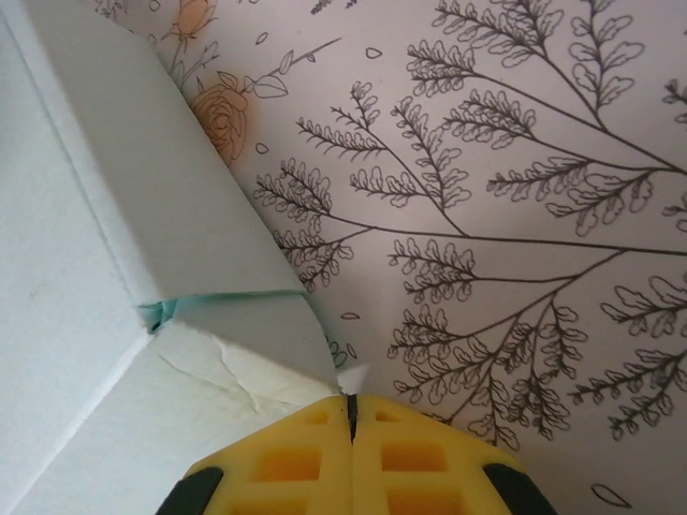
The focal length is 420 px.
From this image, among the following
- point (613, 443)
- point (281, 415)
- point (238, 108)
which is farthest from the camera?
point (238, 108)

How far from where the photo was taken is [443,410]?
8.6cm

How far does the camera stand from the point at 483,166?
8.2cm

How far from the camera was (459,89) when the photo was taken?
0.09m

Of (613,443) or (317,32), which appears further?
(317,32)

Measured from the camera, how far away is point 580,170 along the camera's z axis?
0.241 ft

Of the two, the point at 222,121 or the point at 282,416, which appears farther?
the point at 222,121

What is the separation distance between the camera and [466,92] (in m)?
0.08

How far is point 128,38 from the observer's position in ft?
0.40

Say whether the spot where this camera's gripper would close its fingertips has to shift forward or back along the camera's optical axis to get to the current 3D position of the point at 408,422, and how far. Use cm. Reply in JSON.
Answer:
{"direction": "back", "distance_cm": 1.7}

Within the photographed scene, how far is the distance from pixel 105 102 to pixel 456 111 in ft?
0.25

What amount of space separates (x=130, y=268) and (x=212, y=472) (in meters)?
0.04

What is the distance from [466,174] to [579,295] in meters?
0.03

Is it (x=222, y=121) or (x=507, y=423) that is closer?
(x=507, y=423)

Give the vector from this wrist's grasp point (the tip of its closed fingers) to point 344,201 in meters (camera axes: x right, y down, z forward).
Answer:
(-0.002, -0.049, 0.006)

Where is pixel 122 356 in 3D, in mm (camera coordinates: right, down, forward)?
(-39, 17, 73)

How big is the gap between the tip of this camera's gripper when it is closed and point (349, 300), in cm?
2.6

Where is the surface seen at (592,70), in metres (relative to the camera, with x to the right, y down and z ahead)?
(0.043, -0.033, 0.073)

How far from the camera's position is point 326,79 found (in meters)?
0.10

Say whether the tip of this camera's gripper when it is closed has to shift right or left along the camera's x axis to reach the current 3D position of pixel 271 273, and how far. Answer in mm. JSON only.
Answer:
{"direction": "left", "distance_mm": 18}

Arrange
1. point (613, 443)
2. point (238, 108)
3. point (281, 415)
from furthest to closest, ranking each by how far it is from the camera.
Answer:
point (238, 108), point (281, 415), point (613, 443)

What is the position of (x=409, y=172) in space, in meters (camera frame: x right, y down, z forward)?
(0.014, -0.018, 0.090)

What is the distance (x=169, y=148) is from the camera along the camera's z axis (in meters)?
0.10

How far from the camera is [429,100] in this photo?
0.09 m

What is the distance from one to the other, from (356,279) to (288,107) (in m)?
0.05

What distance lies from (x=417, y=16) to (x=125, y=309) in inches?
3.26

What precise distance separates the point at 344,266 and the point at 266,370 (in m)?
0.03
